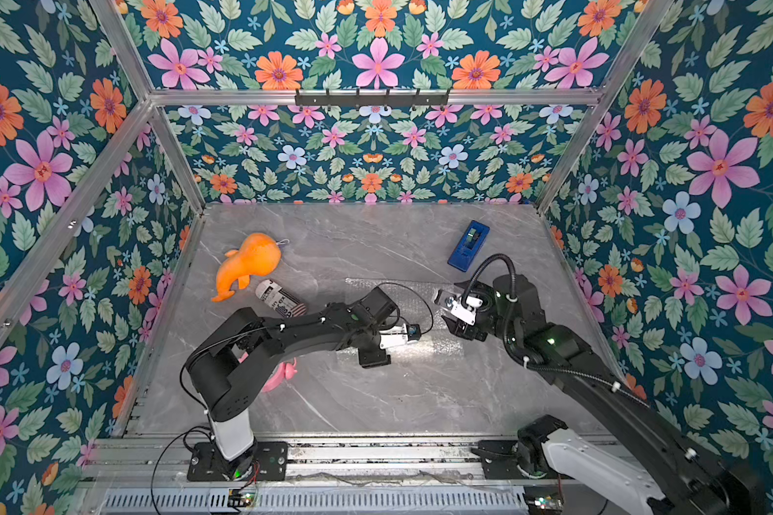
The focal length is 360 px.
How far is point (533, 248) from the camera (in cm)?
111.2
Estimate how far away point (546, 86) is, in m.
0.944
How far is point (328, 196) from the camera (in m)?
1.242
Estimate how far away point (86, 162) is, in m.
0.764
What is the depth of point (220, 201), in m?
1.263
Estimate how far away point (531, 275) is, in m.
1.072
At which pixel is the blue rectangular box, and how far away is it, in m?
(466, 250), 1.041 m
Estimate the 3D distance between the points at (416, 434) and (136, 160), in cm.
96.2
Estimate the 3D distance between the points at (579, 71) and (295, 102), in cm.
72.9
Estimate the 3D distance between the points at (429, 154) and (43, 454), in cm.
113.6
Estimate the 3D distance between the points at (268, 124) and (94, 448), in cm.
88.0
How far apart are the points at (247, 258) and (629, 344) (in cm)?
101.3
